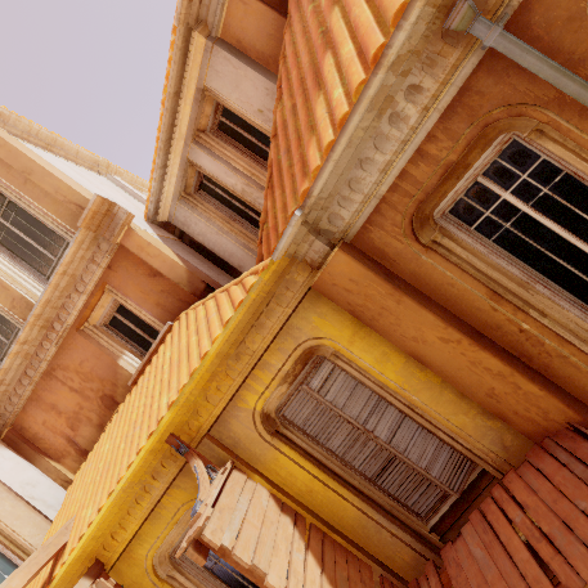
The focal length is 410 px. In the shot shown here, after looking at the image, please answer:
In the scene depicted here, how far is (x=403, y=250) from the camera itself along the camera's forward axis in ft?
16.2

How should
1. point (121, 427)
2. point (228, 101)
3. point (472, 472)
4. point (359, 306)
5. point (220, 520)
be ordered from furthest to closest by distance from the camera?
1. point (228, 101)
2. point (121, 427)
3. point (472, 472)
4. point (359, 306)
5. point (220, 520)

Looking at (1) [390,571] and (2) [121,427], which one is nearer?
(1) [390,571]

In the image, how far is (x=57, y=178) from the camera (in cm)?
791

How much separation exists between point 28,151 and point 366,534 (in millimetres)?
9584

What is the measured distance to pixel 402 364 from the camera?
5.53 m

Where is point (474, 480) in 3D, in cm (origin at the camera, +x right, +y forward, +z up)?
(247, 577, -260)

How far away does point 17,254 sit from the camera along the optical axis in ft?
28.1

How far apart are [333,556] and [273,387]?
228cm

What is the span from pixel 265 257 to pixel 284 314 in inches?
31.3

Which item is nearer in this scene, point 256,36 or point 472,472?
point 472,472

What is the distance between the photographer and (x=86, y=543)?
5439mm

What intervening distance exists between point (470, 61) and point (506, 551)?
4948 mm

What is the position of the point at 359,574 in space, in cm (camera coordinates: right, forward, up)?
(83, 517, -362)

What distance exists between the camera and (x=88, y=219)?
291 inches

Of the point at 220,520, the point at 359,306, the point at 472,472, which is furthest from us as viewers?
the point at 472,472

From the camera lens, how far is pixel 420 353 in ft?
17.8

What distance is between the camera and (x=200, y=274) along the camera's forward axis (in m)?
8.08

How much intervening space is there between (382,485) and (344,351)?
210 centimetres

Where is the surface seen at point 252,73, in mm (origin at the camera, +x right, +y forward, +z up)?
(-756, 7450, 3831)

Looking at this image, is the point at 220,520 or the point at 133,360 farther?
the point at 133,360

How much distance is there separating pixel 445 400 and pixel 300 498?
242 centimetres

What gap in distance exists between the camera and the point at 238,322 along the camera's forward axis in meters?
5.19
